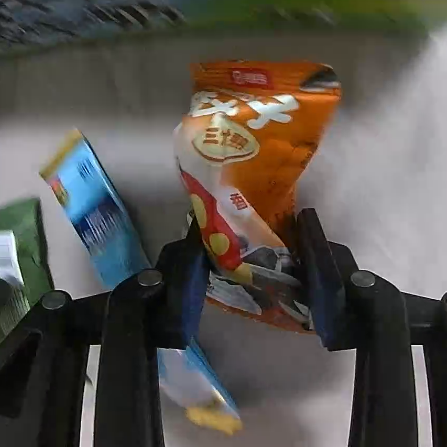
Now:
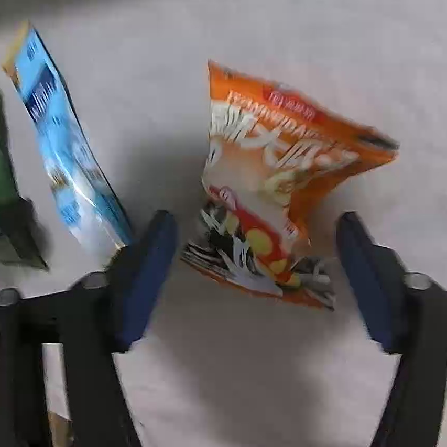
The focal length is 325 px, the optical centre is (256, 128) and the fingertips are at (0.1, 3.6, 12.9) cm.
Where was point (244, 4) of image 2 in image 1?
[362, 166]
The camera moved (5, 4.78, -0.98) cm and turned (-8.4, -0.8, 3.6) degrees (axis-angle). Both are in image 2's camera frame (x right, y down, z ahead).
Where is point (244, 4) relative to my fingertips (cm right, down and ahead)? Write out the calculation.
Match in image 1: (362, 166)
Lens distortion: small
Without the rotation = (362, 166) rotated by (8.4, 0.8, -3.6) degrees = (367, 111)
Parallax in x = 367 - 244 = 123 px
Pixels from centre = 367 - 256 = 111 px
Depth = (focal length * move right - pixels from centre * move ahead) / parallax = (325 * 5 - 111 * (-0.98)) / 123 = (1625 - (-108.78)) / 123 = 1733.78 / 123 = 14.1 cm
Right of the camera ~ -0.5 cm
Down from the camera ~ -5.7 cm
From the fingertips = (right, down, depth) - fingertips = (-0.5, -5.7, 14.1) - (0.1, 3.6, 12.9) = (-0.6, -9.3, 1.2) cm
Is that point where the fingertips would close? no
